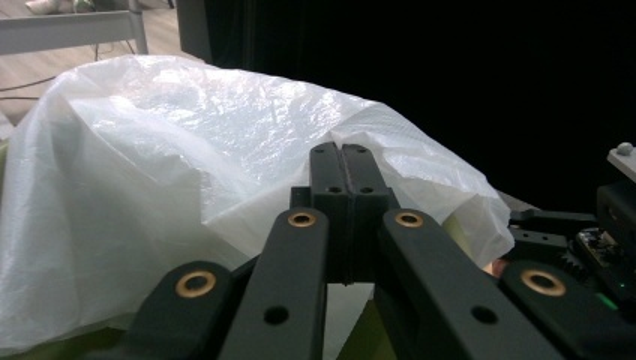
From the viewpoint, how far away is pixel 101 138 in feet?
0.481

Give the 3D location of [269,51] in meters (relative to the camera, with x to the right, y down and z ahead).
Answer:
(-0.242, -0.640, 1.619)

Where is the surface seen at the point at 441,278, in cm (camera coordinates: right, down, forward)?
(2.3, 1.8, 6.1)

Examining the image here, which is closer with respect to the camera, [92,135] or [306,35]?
[92,135]

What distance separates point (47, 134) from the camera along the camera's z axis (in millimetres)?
150

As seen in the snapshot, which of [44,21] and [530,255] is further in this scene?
[44,21]

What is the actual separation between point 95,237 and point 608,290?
0.834ft

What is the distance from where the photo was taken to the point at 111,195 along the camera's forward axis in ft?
0.487

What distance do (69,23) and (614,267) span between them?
6.814ft

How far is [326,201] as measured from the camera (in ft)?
0.283

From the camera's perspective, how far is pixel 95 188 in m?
0.150

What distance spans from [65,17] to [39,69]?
1.860 ft

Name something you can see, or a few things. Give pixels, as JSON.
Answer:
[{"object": "bag", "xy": [150, 150]}]

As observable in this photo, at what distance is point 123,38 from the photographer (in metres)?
1.767

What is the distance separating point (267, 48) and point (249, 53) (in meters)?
0.092

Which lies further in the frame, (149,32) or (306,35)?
(149,32)

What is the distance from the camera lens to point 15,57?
1933 millimetres

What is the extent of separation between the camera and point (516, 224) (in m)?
0.216
